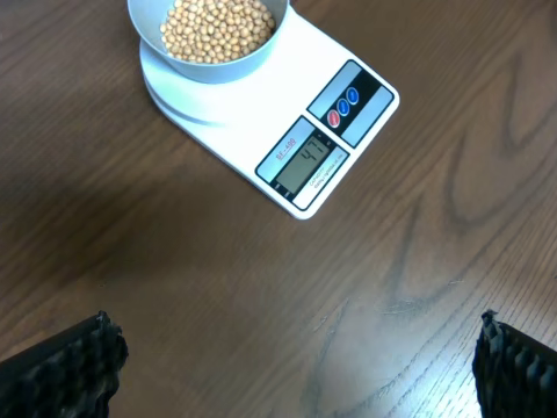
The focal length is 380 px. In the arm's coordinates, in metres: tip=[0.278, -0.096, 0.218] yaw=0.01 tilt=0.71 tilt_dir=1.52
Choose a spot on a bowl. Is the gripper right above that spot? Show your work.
Bowl: at (212, 71)
Spot straight below the gripper: (287, 317)
Offset right in the picture ≈ -0.061 m
Offset up in the picture ≈ 0.183 m
Picture right, in the arm's axes = (cos(yaw), sin(yaw)) = (cos(0.01), sin(0.01)) = (1.000, 0.010)
Picture up, in the arm's axes = (-sin(yaw), cos(yaw)) = (-0.010, 1.000)
Move = offset right · picture right + offset up · picture up = -0.061 · (1.000, 0.010) + 0.183 · (-0.010, 1.000) = (-0.063, 0.182) m
New position = tip + move = (0.278, -0.096) + (-0.063, 0.182) = (0.215, 0.086) m
Distance to move = √((-0.063)² + 0.182²) = 0.193 m
Lined up (within 0.02 m)? 0.193 ≥ 0.02, so no
